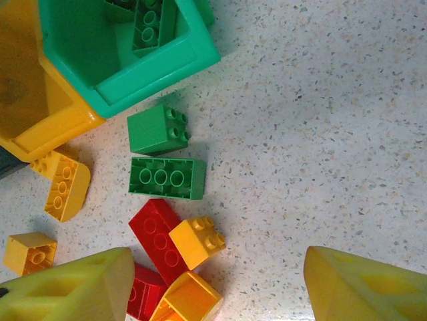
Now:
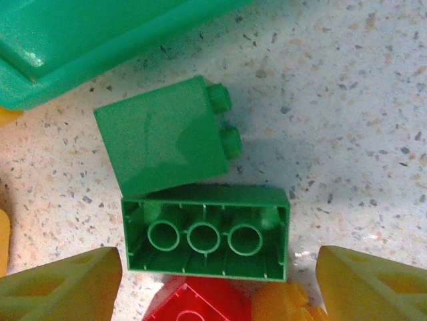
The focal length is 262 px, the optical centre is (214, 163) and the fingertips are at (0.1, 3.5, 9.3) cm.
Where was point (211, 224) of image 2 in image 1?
[164, 170]
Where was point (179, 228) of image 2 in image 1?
[152, 172]
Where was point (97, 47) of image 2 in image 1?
[133, 93]
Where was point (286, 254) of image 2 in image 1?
[192, 185]
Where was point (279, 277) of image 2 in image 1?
[188, 197]
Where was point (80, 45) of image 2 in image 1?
[128, 92]
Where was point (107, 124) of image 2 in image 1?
[130, 122]
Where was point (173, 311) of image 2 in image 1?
[143, 217]
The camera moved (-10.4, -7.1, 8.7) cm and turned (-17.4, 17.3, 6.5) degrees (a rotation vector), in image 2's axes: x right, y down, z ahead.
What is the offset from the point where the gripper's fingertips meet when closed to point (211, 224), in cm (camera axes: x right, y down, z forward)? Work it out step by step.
Match in image 1: (164, 170)
Lens distortion: small
With the camera's turn undone = (164, 170) rotated by (17.4, -17.3, -6.5) degrees = (66, 96)
Disparity in x = 66 - 211 = -145 px
Pixels from centre = 66 - 214 = -148 px
Depth = (focal length * move right - pixels from centre * move ahead) / disparity = (262 * (-10.4) - (-148) * 8.7) / (-145) = (-2724.8 - (-1287.6)) / (-145) = -1437.2 / (-145) = 9.9 cm
Right of the camera = (x - centre x) * depth / focal length = (211 - 214) * 9.9 / 262 = -0.1 cm
Down from the camera = (y - centre y) * depth / focal length = (224 - 163) * 9.9 / 262 = 2.3 cm
From the fingertips = (right, down, depth) - fingertips = (-0.1, 2.3, 9.9) - (0.1, 3.5, 9.3) = (-0.2, -1.2, 0.6) cm
Is that point where the fingertips would close? maybe
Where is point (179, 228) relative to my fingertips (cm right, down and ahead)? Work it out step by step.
Match in image 1: (152, 172)
Lens distortion: small
With the camera's turn undone = (152, 172) rotated by (17.4, -17.3, -6.5) degrees = (51, 99)
Disparity in y = 99 - 228 = -129 px
Pixels from centre = 99 - 163 = -64 px
Depth = (focal length * move down - pixels from centre * move ahead) / disparity = (262 * (-7.1) - (-64) * 8.7) / (-129) = (-1860.2 - (-556.8)) / (-129) = -1303.4 / (-129) = 10.1 cm
Right of the camera = (x - centre x) * depth / focal length = (179 - 214) * 10.1 / 262 = -1.3 cm
Down from the camera = (y - centre y) * depth / focal length = (228 - 163) * 10.1 / 262 = 2.5 cm
From the fingertips = (right, down, depth) - fingertips = (-1.3, 2.5, 10.1) - (0.1, 3.5, 9.3) = (-1.4, -1.0, 0.8) cm
Is that point where the fingertips would close? maybe
